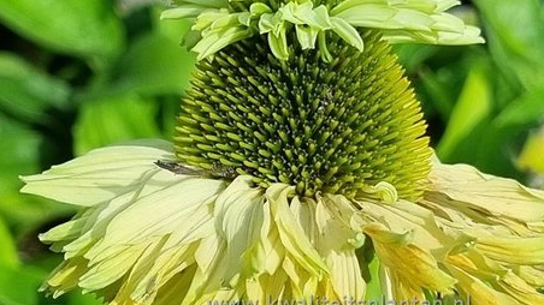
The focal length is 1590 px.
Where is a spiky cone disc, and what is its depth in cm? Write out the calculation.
Location: (307, 120)
Edge pixels: (182, 108), (423, 130)
Span in pixels = √((423 − 182)² + (130 − 108)²) = 242 px
Actual span ≈ 3.7 cm
Distance = focal length × actual span / span in pixels = 1590 × 3.7 / 242 = 24.3 cm
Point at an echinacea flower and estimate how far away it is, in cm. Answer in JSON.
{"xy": [302, 179], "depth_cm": 23.9}
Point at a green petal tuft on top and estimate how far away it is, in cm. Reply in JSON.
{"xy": [311, 3], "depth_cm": 23.0}
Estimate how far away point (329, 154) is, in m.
0.238
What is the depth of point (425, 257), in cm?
22.2
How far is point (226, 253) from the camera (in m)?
0.222
